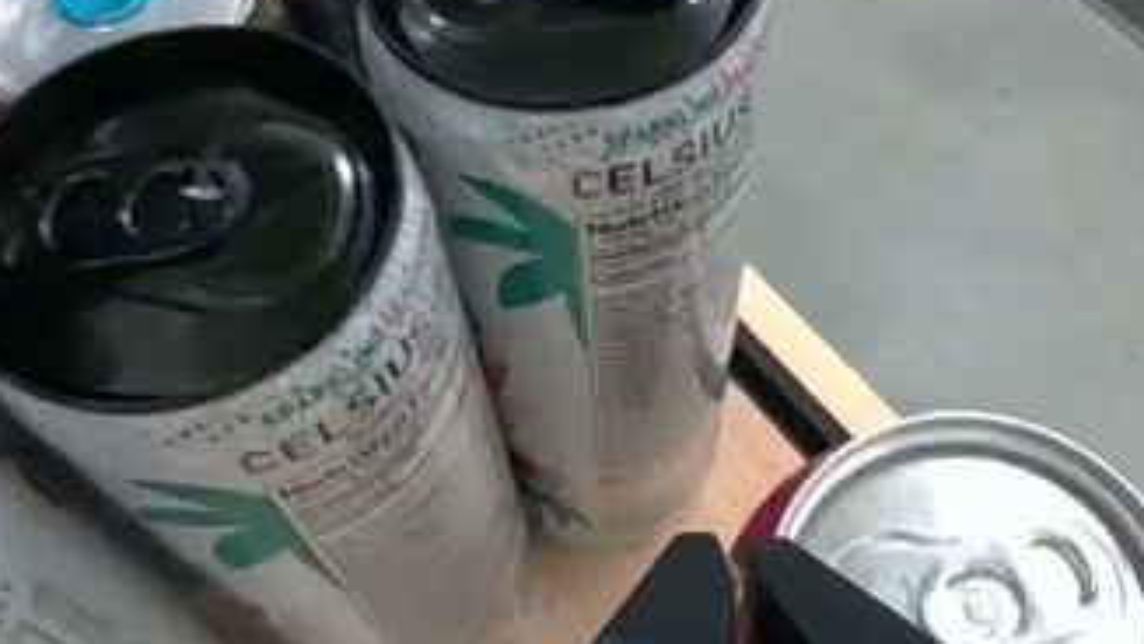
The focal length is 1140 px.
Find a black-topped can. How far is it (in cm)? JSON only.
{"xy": [201, 299], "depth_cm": 12.8}
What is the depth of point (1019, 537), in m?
0.15
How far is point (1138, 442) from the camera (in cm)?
123.6
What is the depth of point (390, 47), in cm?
14.0
